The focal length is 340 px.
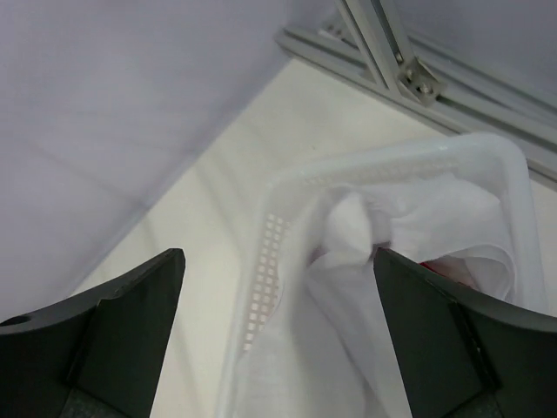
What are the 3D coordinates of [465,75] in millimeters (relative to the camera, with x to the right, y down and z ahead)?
(226, -169, 416)

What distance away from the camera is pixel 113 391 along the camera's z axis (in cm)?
9.0

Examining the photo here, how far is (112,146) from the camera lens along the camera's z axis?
64.7 cm

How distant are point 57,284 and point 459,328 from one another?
93.8 cm

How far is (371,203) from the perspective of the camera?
0.31 m

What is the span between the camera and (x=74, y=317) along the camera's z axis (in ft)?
0.25

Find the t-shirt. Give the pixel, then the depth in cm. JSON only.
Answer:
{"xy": [348, 236], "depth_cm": 28.5}

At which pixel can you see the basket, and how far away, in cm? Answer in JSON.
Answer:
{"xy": [271, 233], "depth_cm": 40.5}

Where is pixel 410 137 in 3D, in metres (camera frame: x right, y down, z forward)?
(0.171, -0.101, 0.452)

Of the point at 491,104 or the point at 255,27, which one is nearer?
the point at 491,104

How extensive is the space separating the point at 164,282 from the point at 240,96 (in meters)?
0.63

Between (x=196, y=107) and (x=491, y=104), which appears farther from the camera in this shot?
(x=196, y=107)

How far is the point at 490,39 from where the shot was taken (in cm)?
36.9

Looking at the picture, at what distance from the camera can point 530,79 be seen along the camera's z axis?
36.5 cm

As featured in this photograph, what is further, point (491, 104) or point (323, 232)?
point (491, 104)

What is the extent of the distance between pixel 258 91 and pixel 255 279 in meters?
0.44

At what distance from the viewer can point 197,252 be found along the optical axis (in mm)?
599

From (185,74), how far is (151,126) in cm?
12.1

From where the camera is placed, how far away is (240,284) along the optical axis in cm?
37.9
